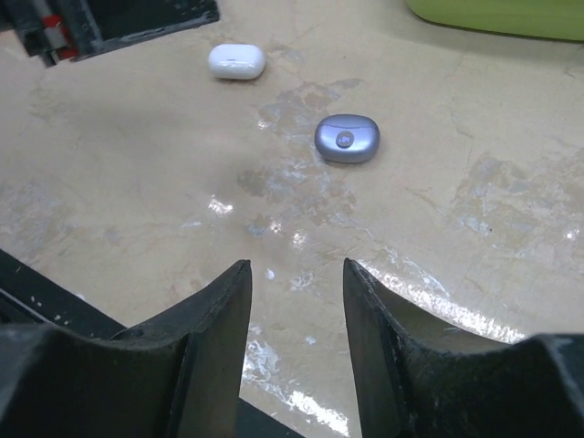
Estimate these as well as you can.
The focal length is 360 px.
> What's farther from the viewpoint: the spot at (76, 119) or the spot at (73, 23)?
the spot at (76, 119)
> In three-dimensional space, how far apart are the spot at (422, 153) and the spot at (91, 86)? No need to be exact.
42 cm
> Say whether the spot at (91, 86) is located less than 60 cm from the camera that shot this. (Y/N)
Y
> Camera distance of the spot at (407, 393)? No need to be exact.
6 cm
